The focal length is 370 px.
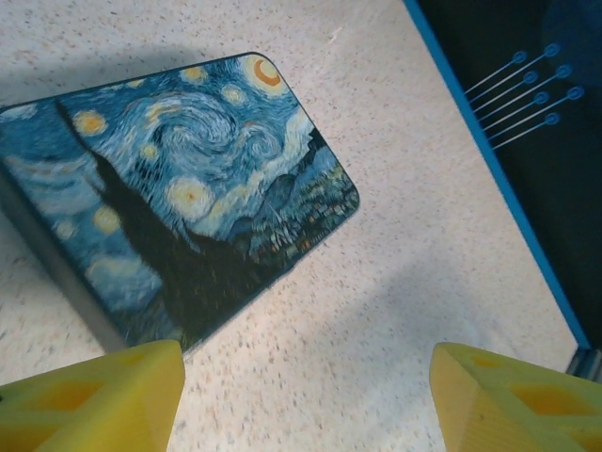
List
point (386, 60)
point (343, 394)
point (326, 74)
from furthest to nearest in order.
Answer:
point (386, 60), point (326, 74), point (343, 394)

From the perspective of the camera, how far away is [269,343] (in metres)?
0.263

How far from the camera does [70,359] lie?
19.3 cm

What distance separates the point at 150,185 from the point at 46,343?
0.339 ft

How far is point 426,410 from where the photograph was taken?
0.328 meters

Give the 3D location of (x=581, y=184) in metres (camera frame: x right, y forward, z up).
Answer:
(0.432, 0.556, 0.064)

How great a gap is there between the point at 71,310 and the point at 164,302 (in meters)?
0.081

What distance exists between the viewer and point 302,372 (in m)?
0.270

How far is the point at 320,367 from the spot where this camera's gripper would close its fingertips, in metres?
0.201

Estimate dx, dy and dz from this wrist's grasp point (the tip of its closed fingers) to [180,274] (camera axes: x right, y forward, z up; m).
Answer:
(-0.056, 0.074, 0.012)

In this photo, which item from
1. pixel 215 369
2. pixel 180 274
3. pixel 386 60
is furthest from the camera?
pixel 386 60

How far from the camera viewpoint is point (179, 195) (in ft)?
0.589

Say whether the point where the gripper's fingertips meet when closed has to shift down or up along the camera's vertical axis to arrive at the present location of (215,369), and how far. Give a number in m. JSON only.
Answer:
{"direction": "down", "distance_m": 0.058}

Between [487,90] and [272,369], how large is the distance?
0.599 m

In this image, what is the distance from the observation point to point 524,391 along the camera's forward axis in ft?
0.227

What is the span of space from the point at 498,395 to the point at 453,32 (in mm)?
724

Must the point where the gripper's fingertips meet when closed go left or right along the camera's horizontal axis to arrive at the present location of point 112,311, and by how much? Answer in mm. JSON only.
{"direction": "left", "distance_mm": 77}

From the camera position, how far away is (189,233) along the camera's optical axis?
0.579 ft

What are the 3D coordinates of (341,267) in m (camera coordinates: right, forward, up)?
(0.037, 0.327, -0.038)

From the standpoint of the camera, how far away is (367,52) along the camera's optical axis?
0.485 metres

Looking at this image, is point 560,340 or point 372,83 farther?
point 560,340

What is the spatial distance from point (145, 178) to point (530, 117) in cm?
62.5

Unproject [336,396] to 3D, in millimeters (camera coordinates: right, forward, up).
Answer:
(27, 279, -131)

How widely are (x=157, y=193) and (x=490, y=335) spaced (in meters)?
0.411

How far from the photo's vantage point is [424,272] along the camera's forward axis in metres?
0.394

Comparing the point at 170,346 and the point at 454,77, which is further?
the point at 454,77

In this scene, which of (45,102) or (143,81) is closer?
(45,102)
